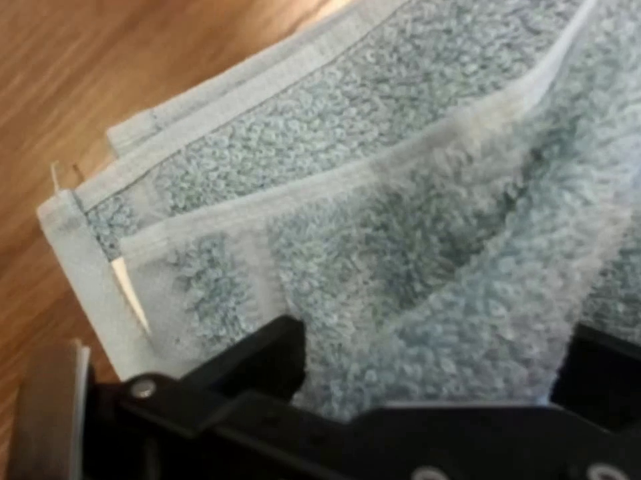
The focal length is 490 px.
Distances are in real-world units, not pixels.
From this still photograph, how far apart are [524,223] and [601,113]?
0.114ft

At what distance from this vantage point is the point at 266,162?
145 millimetres

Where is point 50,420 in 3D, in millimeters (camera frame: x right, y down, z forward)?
(-48, 32, 87)

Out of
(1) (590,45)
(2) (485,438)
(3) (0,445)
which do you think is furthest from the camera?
(3) (0,445)

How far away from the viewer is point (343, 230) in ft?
0.47

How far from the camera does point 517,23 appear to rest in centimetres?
13.5

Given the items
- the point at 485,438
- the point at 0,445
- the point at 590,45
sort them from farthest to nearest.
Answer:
the point at 0,445, the point at 590,45, the point at 485,438

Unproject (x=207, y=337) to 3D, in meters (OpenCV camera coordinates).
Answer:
(-0.034, 0.029, 0.147)

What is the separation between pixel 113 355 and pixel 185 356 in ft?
0.08

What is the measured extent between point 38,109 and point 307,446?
0.14m

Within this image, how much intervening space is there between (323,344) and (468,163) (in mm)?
66

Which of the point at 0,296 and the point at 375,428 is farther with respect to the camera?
the point at 0,296

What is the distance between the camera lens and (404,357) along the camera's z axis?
0.422ft

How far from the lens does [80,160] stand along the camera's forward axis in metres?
0.15

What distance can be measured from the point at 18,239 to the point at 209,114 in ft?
0.24

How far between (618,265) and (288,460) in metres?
0.11

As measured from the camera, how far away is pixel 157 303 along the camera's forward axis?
0.15 m

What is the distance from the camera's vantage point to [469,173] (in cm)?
13.5

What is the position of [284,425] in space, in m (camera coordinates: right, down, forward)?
(-0.006, 0.031, 0.082)

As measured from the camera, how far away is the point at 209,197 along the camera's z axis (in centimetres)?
14.7

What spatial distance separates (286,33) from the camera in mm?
149

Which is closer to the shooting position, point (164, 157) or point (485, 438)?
point (485, 438)
